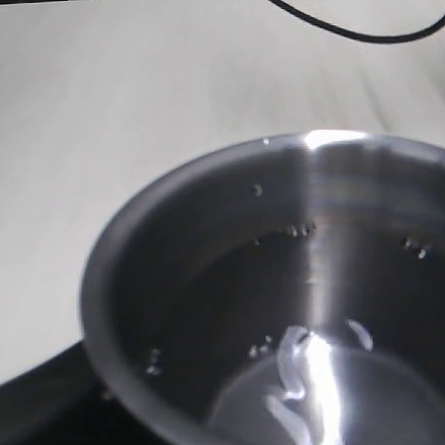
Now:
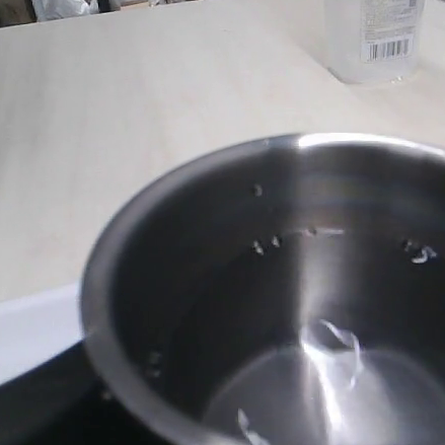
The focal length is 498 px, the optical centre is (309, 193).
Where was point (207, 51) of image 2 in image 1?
[396, 58]
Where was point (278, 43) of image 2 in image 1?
out of view
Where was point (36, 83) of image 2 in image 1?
[226, 77]
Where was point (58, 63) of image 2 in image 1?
[244, 54]
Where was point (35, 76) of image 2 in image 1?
[224, 67]
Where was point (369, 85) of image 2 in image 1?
out of view
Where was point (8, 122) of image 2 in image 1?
[205, 123]
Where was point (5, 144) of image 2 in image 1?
[206, 152]
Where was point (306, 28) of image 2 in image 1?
out of view
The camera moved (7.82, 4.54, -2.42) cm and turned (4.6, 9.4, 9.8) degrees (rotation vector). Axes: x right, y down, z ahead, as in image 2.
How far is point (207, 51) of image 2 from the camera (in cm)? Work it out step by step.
In image 1: (396, 58)
Lens distortion: small
With the camera's turn undone = (396, 58) rotated by (-4.6, -9.4, -9.8) degrees = (293, 96)
Disparity in x = 293 - 207 = 86 px
Pixels from centre = 293 - 309 = -16 px
Depth = (focal length * move right - pixels from centre * move ahead) / disparity = (498 * 7.82 - (-16) * (-2.42)) / 86 = (3894.36 - 38.72) / 86 = 3855.64 / 86 = 44.8 cm
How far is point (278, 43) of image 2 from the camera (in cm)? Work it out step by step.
In image 1: out of view, so can't triangulate
Estimated depth: about 46.4 cm
